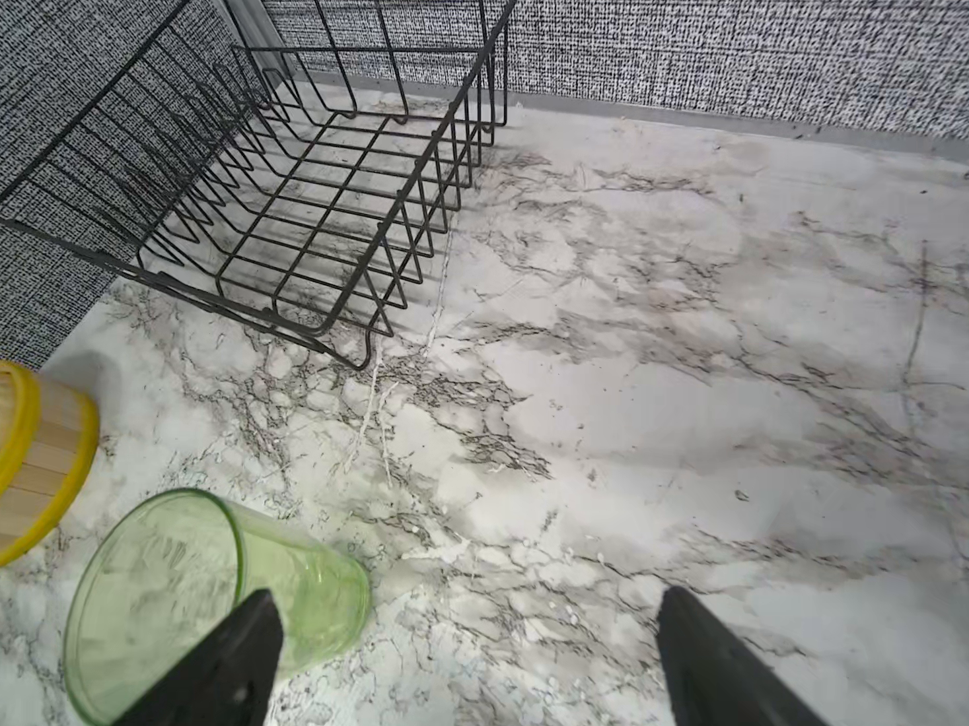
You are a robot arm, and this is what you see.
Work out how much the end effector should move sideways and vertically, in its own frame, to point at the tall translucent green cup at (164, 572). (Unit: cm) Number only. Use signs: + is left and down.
[14.4, 8.5]
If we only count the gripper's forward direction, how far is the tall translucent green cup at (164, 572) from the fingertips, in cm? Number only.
8.2
